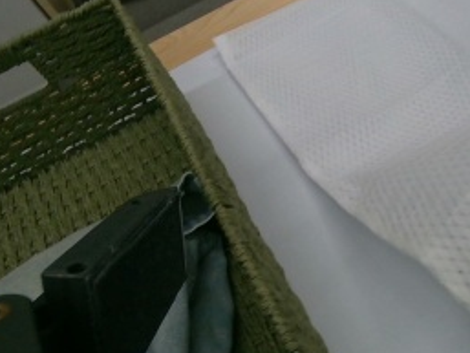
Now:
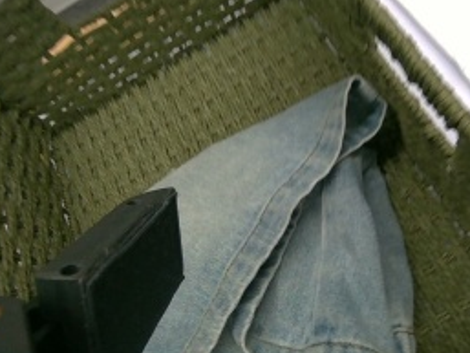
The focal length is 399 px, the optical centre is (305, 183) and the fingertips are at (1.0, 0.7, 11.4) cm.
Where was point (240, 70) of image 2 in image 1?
[122, 165]
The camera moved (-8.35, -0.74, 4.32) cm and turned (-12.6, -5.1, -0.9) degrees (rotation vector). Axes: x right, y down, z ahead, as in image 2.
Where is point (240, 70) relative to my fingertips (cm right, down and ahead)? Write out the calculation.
Match in image 1: (122, 165)
Lens distortion: small
Without the rotation = (122, 165) rotated by (12.6, 5.1, 0.9) degrees = (159, 74)
Parallax in x = 159 − 240 = -81 px
Pixels from centre = 159 − 305 = -146 px
Depth = (focal length × move right − pixels from centre × move ahead) / parallax = (399 × (-8.35) − (-146) × 4.32) / (-81) = (-3331.65 − (-630.72)) / (-81) = -2700.93 / (-81) = 33.3 cm
Right of the camera = (x − centre x) × depth / focal length = (240 − 305) × 33.3 / 399 = -5.4 cm
Down from the camera = (y − centre y) × depth / focal length = (70 − 183) × 33.3 / 399 = -9.4 cm
From the fingertips = (right, down, depth) − fingertips = (-5.4, -9.4, 33.3) − (1.0, 0.7, 11.4) = (-6.4, -10.1, 21.9) cm
Between the fingers? no
